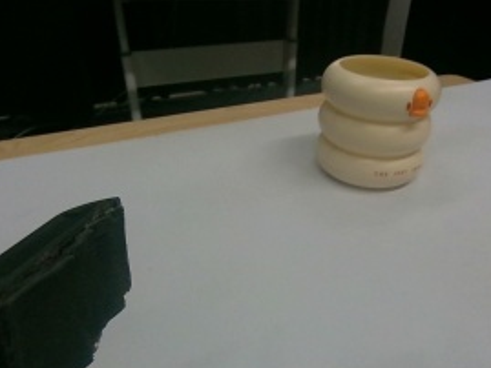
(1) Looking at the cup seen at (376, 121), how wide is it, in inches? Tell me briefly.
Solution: The span of the cup seen at (376, 121) from edge to edge is 3.9 in.
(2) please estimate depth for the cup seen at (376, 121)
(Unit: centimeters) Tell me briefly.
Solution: In camera coordinates, the cup seen at (376, 121) has a depth of 32.3 cm.
